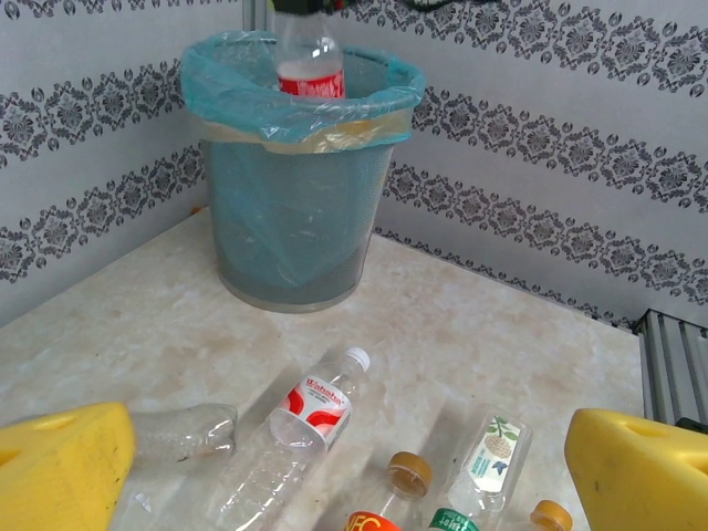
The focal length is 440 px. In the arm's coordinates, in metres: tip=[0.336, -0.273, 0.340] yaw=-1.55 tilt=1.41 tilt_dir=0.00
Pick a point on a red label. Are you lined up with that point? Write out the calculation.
Red label: pixel (330, 85)
Where the gripper would land if lowered straight down: below the picture
Gap right in the picture ≈ -0.017 m
Gap up in the picture ≈ 0.376 m
Picture right, in the arm's axes = (cos(yaw), sin(yaw)) = (cos(-1.55), sin(-1.55)) = (0.021, -1.000)
Picture up, in the arm's axes = (-sin(yaw), cos(yaw)) = (1.000, 0.021)
Move = gap right × picture right + gap up × picture up = -0.017 × (0.021, -1.000) + 0.376 × (1.000, 0.021) = (0.376, 0.025) m
New position = tip + move = (0.336, -0.273) + (0.376, 0.025) = (0.712, -0.248) m
Length of the move = √(0.376² + 0.025²) = 0.377 m
Lined up (within 0.02 m)? 0.377 ≥ 0.02, so no
